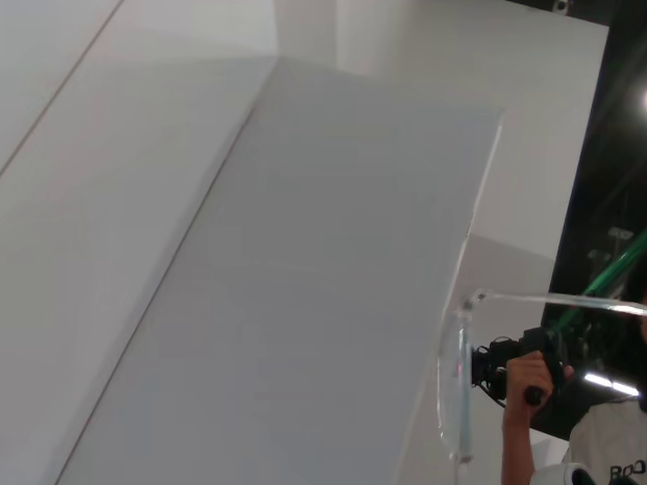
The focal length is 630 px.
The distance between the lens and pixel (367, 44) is 1.738 m.
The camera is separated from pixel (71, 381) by 0.709 m.
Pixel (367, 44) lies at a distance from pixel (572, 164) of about 0.764 m.
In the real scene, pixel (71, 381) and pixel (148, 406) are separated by 0.111 m, point to point.
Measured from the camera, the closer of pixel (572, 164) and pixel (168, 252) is pixel (168, 252).
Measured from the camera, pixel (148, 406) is 0.786 m away.
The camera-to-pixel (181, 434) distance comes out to 0.772 m.
